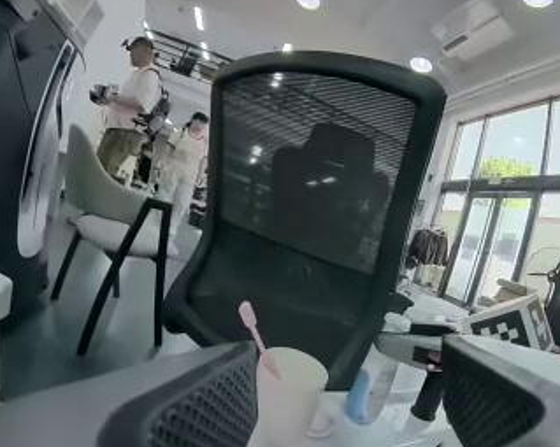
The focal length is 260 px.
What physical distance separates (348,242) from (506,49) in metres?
5.951

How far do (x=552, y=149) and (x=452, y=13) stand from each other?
312.5cm

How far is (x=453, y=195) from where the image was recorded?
4960mm

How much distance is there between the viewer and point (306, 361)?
0.314m

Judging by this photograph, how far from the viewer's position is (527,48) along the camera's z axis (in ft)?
9.207

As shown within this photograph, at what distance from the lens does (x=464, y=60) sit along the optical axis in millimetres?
4134

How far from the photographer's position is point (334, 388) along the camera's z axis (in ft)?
1.278

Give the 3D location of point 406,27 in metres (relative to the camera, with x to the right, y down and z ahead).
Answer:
(2.432, -4.189, 4.296)

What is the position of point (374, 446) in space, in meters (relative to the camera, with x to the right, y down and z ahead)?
(0.107, 0.301, 0.279)

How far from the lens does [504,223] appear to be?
3.560m

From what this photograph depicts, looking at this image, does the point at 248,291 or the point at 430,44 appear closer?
the point at 248,291

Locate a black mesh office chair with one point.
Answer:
(308, 221)

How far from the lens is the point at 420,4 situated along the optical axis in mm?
3581

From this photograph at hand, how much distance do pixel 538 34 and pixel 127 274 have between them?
6.336 meters

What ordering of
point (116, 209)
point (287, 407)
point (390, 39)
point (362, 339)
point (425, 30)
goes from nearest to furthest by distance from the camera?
point (287, 407)
point (362, 339)
point (116, 209)
point (425, 30)
point (390, 39)

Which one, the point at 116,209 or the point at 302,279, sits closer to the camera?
the point at 302,279

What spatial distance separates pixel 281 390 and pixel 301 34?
272.04 inches

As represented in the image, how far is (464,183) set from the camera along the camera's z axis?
4.717 meters
